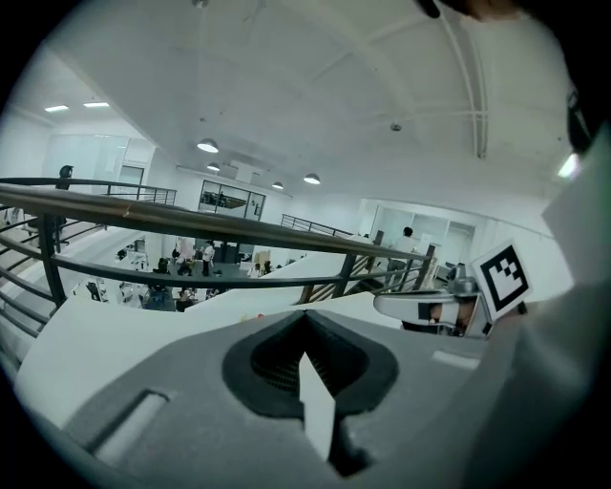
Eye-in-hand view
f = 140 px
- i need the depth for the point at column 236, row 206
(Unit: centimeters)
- 669 cm
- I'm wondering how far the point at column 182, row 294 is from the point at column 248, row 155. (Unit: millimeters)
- 5834 mm
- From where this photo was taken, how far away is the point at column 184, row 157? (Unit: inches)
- 175 in
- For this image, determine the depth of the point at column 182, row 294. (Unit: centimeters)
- 330 cm
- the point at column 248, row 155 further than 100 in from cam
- yes
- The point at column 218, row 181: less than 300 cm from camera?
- no
